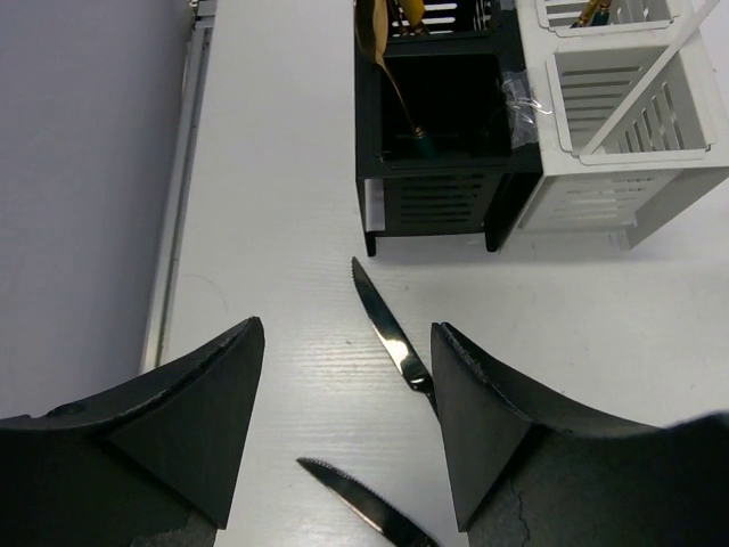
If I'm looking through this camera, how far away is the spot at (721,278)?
13.9 in
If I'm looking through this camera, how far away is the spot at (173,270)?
15.7 in
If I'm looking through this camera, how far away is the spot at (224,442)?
4.5 in
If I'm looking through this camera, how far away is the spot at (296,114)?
16.9 in
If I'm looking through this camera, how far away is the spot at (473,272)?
14.5 in
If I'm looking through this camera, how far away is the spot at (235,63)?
17.9 in
